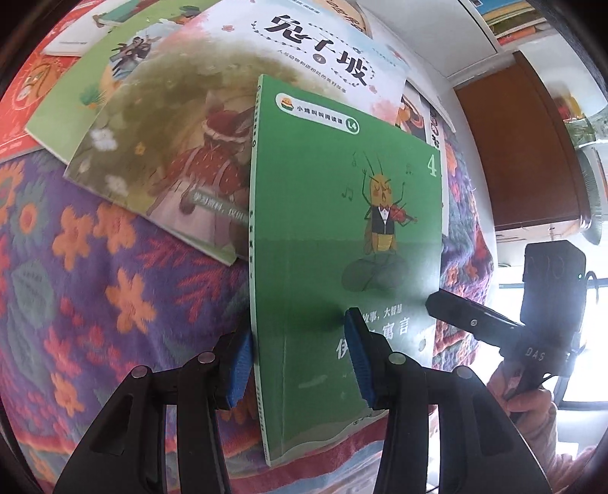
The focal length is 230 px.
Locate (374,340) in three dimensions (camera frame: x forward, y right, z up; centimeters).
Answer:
(8.7, 3.0, -3.5)

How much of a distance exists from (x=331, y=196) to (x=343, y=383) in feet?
0.356

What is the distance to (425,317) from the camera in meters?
0.165

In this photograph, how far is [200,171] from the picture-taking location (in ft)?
0.304

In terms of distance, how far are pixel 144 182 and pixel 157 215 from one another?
0.017 metres

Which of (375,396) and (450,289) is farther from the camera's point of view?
(450,289)

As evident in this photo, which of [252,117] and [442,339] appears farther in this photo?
[442,339]

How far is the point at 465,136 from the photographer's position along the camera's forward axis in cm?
32.7

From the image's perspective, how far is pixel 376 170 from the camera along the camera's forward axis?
5.20 inches

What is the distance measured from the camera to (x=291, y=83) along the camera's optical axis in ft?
0.365

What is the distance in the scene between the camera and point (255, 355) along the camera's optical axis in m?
0.098

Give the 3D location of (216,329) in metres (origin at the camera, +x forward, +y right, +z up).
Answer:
(0.102, -0.041, -0.037)

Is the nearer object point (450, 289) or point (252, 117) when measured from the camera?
point (252, 117)

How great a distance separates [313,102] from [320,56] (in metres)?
0.055

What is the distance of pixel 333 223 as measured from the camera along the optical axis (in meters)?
0.118

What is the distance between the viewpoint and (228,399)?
62mm

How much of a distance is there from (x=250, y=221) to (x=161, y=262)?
46mm

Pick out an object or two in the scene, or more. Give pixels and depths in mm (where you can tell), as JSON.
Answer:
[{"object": "brown cabinet", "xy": [521, 151]}, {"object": "thin green book", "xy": [342, 236], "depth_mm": 121}, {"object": "white-topped rabbit book", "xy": [227, 125], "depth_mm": 97}, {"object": "flowered blanket", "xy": [95, 285]}]
